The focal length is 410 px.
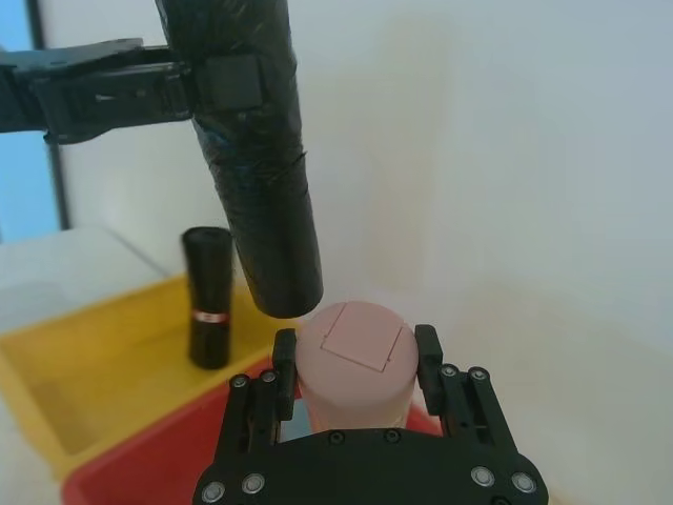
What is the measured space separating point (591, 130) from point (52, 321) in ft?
1.550

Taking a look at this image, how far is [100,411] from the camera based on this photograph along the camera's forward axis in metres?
0.388

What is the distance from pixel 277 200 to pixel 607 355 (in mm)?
238

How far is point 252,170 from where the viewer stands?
17.9cm

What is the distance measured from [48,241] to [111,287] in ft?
0.559

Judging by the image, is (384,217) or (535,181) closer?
(535,181)

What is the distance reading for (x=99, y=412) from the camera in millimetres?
387

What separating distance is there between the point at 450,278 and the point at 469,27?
0.589 ft

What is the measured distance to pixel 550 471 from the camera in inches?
12.47

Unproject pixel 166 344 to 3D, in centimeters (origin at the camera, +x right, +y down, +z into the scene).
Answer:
(-19.7, 10.5, 47.1)

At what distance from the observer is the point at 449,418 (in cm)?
13.9

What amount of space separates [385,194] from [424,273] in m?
0.073

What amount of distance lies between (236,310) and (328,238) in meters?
0.166

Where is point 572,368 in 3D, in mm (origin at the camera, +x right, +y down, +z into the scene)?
(163, 81, 286)

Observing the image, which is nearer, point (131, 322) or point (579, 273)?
point (579, 273)

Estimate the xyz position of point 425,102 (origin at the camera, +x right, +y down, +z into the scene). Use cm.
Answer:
(6.4, -11.1, 30.5)

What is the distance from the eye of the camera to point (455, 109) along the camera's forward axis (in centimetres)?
29.3

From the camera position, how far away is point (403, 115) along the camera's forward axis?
0.318m

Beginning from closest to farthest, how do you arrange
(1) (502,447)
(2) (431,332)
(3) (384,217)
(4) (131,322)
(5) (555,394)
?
(1) (502,447)
(2) (431,332)
(5) (555,394)
(3) (384,217)
(4) (131,322)

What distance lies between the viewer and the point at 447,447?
10.5cm

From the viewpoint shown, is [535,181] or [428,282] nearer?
[535,181]

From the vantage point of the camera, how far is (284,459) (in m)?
0.104

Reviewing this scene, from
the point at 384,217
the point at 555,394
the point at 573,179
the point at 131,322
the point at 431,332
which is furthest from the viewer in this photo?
the point at 131,322
